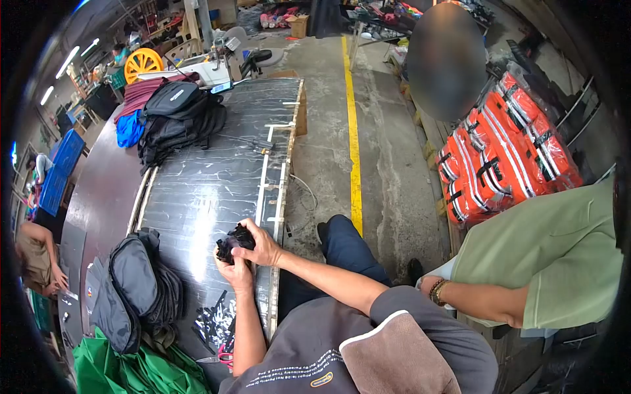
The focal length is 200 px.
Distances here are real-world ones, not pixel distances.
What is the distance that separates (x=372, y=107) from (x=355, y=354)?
2135 millimetres

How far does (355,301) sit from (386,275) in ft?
0.82

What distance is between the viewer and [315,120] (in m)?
1.78

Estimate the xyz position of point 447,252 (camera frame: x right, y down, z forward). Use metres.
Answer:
(0.980, 0.390, 1.293)

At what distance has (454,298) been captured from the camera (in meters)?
0.37

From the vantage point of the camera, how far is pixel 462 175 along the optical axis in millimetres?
1152

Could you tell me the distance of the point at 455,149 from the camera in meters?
1.26

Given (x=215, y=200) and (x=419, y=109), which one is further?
(x=419, y=109)

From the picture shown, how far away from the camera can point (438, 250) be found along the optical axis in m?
1.33

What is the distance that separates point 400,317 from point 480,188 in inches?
46.12

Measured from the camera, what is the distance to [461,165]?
3.853 ft

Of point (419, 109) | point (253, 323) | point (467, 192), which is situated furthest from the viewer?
point (419, 109)

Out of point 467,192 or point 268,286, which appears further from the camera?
point 467,192

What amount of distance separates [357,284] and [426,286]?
26.2cm

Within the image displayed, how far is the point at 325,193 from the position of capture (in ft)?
4.88

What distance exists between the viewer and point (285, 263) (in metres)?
0.48

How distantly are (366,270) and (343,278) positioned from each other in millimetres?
195

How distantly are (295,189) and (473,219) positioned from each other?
50.78 inches

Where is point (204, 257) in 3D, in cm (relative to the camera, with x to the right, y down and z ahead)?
(-35.7, 17.1, 53.2)

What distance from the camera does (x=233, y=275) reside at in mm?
442

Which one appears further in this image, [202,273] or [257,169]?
[257,169]

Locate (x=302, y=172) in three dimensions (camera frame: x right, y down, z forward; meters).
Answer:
(-0.138, -0.233, 1.566)

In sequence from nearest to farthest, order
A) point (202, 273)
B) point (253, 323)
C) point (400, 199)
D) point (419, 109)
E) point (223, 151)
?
point (253, 323), point (202, 273), point (223, 151), point (400, 199), point (419, 109)
